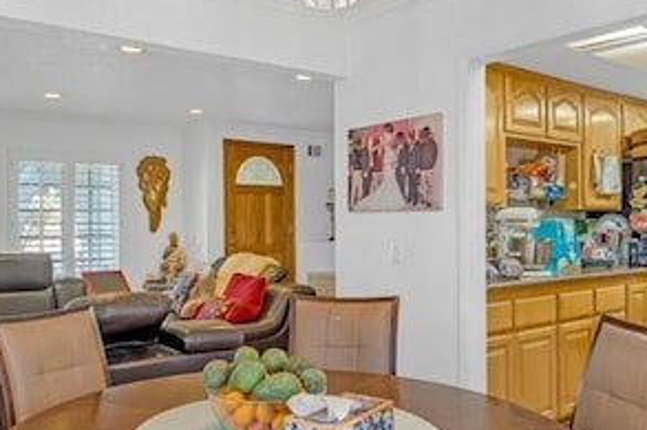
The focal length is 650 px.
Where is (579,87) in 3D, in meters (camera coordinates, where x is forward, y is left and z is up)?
(4.62, -1.69, 0.86)

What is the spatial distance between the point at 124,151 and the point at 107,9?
4988mm

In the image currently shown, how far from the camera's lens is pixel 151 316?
128 inches

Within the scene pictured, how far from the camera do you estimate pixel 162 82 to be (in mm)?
5400

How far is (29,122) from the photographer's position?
22.5 feet

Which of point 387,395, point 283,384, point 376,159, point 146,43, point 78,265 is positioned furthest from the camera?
point 78,265

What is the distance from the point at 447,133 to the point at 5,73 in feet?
11.7

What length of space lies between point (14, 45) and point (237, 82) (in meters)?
1.86

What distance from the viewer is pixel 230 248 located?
7.93 metres

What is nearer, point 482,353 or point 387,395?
point 387,395

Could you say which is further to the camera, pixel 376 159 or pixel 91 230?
pixel 91 230

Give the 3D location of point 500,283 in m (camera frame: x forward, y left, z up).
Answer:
(3.57, -0.92, -0.37)

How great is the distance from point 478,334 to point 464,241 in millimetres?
450

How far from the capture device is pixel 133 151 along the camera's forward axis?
25.2ft

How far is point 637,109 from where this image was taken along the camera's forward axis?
17.2 ft

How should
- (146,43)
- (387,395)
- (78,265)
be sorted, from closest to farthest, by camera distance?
(387,395) → (146,43) → (78,265)

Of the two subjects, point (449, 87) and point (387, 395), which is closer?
point (387, 395)

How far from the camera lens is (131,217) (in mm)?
7670

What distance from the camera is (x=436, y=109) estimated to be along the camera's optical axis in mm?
3345

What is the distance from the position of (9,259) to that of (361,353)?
14.8ft

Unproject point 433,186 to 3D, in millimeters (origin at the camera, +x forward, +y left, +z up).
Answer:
(3331, -532, 141)

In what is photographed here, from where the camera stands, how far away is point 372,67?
12.2 feet

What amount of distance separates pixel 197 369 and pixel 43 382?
1.33 m
